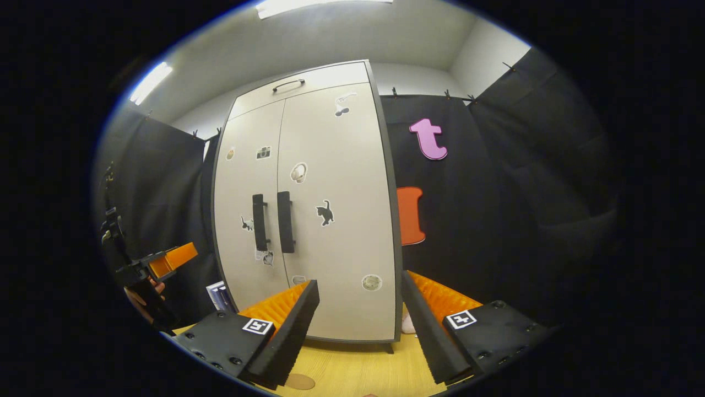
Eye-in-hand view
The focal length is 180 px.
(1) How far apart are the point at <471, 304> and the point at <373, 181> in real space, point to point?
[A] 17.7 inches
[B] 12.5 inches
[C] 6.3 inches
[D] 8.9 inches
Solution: B
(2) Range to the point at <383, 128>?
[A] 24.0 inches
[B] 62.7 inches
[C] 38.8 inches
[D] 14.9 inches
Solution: D
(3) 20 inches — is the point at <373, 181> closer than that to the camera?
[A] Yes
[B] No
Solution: A
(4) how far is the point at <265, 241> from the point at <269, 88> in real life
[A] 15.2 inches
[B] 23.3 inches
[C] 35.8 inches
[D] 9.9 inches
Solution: B
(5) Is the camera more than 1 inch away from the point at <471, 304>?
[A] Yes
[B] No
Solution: A
